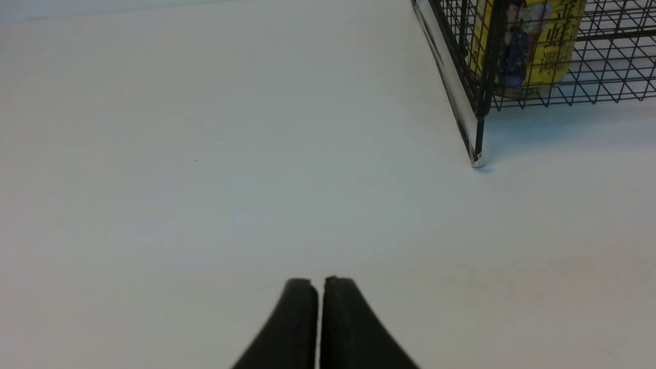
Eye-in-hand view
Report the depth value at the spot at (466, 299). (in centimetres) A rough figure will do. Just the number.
29
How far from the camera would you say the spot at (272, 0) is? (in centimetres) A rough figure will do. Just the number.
56
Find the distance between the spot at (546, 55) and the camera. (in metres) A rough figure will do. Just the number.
0.32
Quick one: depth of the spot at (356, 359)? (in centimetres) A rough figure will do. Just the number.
8
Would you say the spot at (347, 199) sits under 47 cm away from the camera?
yep
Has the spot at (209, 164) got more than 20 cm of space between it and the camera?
yep
